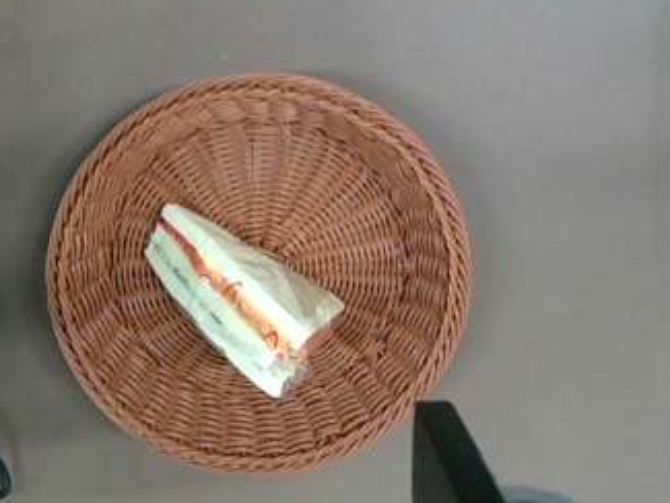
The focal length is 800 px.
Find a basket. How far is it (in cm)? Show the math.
Pixel: (304, 168)
Endpoints: (48, 273), (469, 273)
Apparent size = 469 − 48 = 421 px
True size ≈ 29.0 cm
Depth = focal length × true size / apparent size = 800 × 29.0 / 421 = 55.1 cm
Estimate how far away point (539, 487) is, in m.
0.657
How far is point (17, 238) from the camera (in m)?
0.594
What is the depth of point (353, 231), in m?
0.587
